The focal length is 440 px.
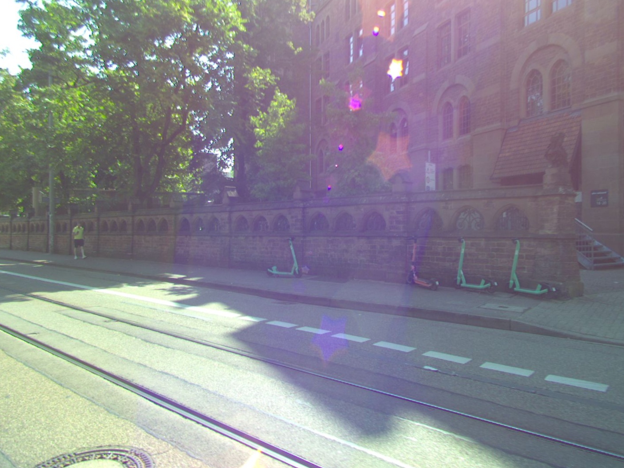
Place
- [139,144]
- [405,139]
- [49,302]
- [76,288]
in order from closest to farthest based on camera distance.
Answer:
1. [49,302]
2. [76,288]
3. [139,144]
4. [405,139]

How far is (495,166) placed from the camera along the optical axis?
19.8 meters

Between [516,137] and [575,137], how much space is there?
9.26 ft

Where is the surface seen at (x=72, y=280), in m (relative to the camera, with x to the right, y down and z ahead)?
(-7.68, 1.45, 14.09)

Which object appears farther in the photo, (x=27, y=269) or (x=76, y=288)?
(x=27, y=269)

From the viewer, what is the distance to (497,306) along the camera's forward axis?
26.6 ft

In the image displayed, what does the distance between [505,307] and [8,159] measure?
47.1m

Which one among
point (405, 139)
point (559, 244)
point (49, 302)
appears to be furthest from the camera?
point (405, 139)

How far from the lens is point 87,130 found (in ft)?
69.7

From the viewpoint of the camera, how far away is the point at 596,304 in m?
8.14

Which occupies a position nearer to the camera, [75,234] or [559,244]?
[559,244]

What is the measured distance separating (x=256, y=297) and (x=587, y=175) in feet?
43.8

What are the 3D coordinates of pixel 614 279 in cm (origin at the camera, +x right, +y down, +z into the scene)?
(771, 113, 1120)

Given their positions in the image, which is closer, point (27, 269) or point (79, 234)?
point (27, 269)

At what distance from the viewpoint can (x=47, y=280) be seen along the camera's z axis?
46.6 feet

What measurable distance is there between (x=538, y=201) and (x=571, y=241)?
3.39ft

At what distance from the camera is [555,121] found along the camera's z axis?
17.5 meters

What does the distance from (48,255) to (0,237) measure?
1039 cm

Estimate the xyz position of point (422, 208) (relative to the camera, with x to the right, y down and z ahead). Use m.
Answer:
(2.74, -0.63, 10.89)

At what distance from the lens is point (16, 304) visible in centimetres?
925

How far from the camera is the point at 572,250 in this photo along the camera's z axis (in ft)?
28.7

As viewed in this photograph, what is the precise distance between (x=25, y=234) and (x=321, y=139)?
73.9 ft

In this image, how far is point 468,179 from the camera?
22439 mm
